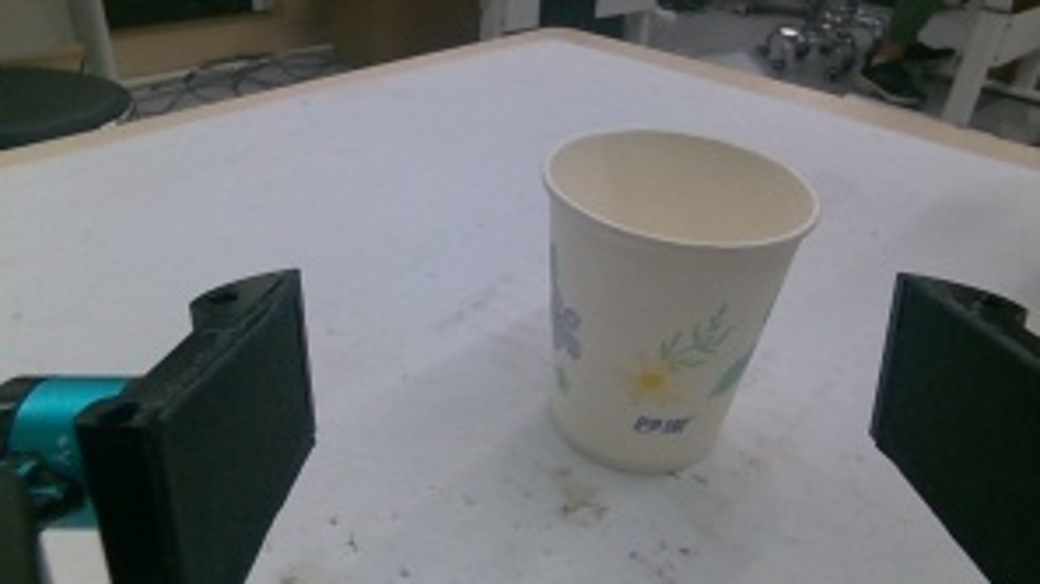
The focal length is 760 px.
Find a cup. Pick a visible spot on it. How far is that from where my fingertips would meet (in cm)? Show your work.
Where the fingertips would meet: pixel (590, 357), depth ≈ 11.4 cm
Cup: pixel (681, 215), depth ≈ 23.1 cm
Forward = object depth - fingertip depth = 23.1 - 11.4 = 11.7 cm
Right of the fingertips ≈ 3.7 cm
Down from the fingertips ≈ -3.5 cm
Straight-line distance = √(forward² + right² + down²) = √(11.7² + 3.7² + (-3.5)²) = 12.8 cm
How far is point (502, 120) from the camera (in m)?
0.461
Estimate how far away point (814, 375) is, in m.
0.267
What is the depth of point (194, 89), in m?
2.368
